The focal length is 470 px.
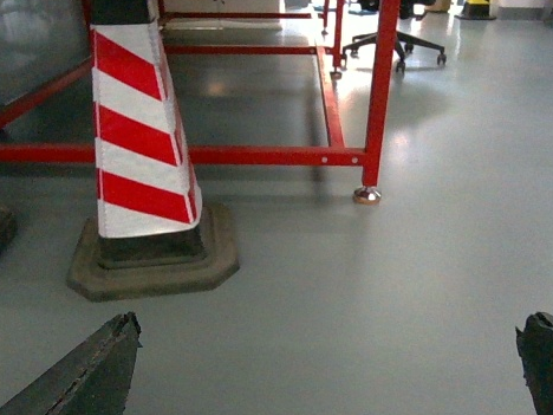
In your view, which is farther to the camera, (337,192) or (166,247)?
(337,192)

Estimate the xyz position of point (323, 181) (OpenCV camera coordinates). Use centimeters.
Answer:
(14.3, -7.9, 146.4)

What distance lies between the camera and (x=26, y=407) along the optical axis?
73 mm

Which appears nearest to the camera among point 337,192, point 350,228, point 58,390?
point 58,390

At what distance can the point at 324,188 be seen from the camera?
1424mm

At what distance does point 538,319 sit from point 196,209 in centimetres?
98.7

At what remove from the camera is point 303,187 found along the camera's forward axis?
4.698 ft

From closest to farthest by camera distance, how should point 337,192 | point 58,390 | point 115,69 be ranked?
1. point 58,390
2. point 115,69
3. point 337,192

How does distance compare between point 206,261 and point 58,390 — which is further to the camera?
point 206,261

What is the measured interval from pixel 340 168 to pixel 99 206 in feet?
2.67

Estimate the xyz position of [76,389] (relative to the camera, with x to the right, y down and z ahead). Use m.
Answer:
(-0.033, 0.030, 0.078)

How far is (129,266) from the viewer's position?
102.7 centimetres

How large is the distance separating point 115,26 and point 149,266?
486 mm

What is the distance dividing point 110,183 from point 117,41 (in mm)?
274

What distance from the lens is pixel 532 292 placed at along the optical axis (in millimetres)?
1003

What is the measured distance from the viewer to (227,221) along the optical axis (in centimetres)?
120.1

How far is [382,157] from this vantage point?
5.315 feet

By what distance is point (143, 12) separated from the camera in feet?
2.81

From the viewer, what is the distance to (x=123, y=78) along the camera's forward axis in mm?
890

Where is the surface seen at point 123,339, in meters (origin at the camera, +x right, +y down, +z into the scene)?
(-0.031, 0.027, 0.095)

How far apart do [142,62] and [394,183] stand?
2.789 feet

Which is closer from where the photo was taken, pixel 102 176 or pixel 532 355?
pixel 532 355

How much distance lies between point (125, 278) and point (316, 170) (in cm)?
74.6
